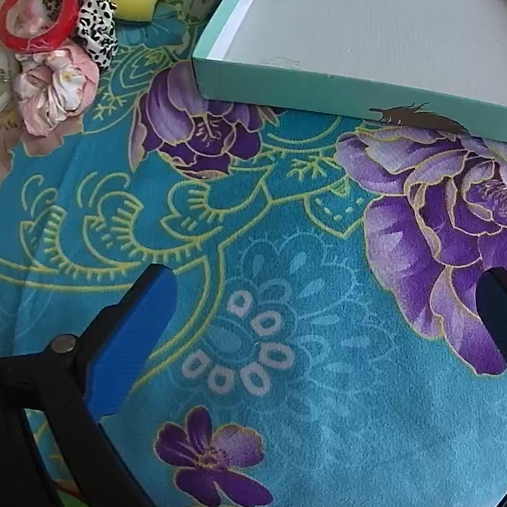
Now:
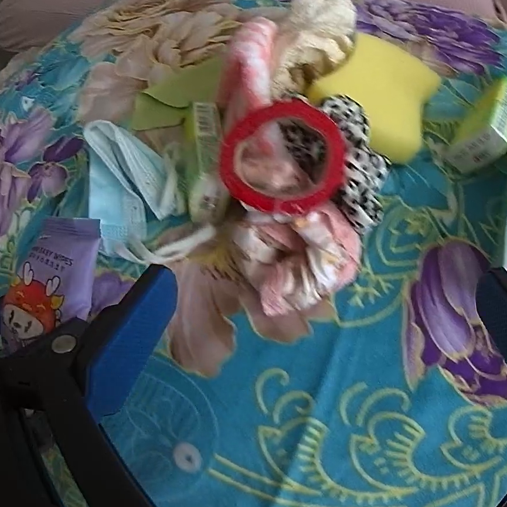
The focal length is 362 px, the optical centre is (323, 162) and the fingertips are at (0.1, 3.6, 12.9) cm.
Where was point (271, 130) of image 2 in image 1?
[35, 3]
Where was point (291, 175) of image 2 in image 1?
[42, 24]
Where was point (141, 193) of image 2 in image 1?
out of view
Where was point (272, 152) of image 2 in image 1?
[33, 15]
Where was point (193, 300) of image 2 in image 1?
out of view
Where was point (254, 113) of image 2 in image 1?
out of view
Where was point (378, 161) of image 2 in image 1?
[104, 4]
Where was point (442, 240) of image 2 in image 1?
[173, 63]
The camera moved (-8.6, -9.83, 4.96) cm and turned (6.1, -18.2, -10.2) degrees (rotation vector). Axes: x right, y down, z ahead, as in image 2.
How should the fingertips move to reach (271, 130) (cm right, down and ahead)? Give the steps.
In image 1: (35, 3)
Lens distortion: too large to triangulate
Estimated depth ≈ 18.4 cm
Right of the camera = (x − centre x) × depth ÷ focal length = (271 − 323) × 18.4 ÷ 362 = -2.6 cm
Down from the camera = (y − centre y) × depth ÷ focal length = (130 − 162) × 18.4 ÷ 362 = -1.6 cm
Offset = (right, down, depth) − fingertips = (-2.6, -1.6, 18.4) − (0.1, 3.6, 12.9) = (-2.7, -5.2, 5.5) cm
If I closed now, would that point be between the fingertips? no
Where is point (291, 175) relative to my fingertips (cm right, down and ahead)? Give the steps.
In image 1: (42, 24)
Lens distortion: too large to triangulate
Estimated depth ≈ 17.1 cm
Right of the camera = (x − centre x) × depth ÷ focal length = (291 − 323) × 17.1 ÷ 362 = -1.5 cm
Down from the camera = (y − centre y) × depth ÷ focal length = (175 − 162) × 17.1 ÷ 362 = 0.6 cm
Offset = (right, down, depth) − fingertips = (-1.5, 0.6, 17.1) − (0.1, 3.6, 12.9) = (-1.6, -3.0, 4.2) cm
If I closed now, would that point be between the fingertips? no
